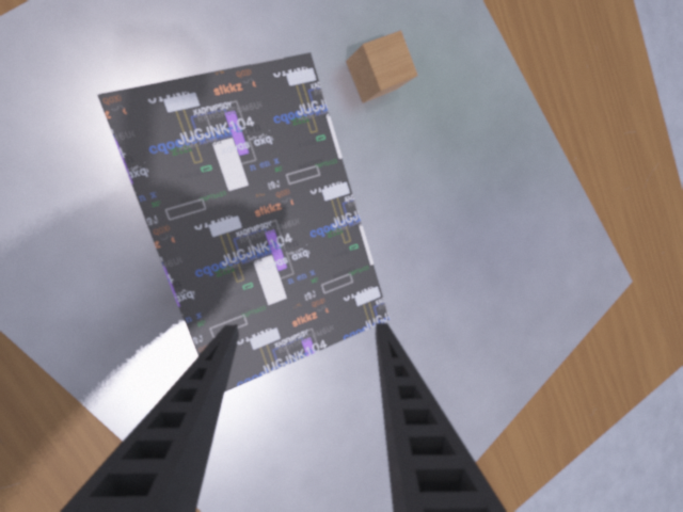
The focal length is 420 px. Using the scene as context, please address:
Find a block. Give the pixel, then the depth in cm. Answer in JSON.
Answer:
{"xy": [381, 66], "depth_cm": 26.1}

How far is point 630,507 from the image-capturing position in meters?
1.399

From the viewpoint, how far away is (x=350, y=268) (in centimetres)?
28.0

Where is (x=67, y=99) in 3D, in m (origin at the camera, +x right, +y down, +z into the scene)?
(-0.148, -0.084, 0.229)

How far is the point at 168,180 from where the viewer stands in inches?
9.36

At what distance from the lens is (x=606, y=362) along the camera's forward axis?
15.32 inches

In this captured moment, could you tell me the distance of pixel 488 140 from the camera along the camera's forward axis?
12.88 inches

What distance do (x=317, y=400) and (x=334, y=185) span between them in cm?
14.6

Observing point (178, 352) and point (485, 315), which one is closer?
point (178, 352)

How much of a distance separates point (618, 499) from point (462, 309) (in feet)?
4.985

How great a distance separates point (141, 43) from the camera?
9.43 inches

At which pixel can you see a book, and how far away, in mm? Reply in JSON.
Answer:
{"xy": [250, 209], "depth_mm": 255}

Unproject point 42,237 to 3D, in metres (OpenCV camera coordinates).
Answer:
(-0.161, -0.010, 0.228)

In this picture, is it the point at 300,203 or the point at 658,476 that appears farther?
the point at 658,476

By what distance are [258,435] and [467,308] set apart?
0.585ft

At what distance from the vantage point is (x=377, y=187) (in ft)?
0.972

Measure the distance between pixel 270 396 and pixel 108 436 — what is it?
0.312 ft

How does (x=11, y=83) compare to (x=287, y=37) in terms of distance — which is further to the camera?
(x=287, y=37)

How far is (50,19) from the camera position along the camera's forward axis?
8.81 inches
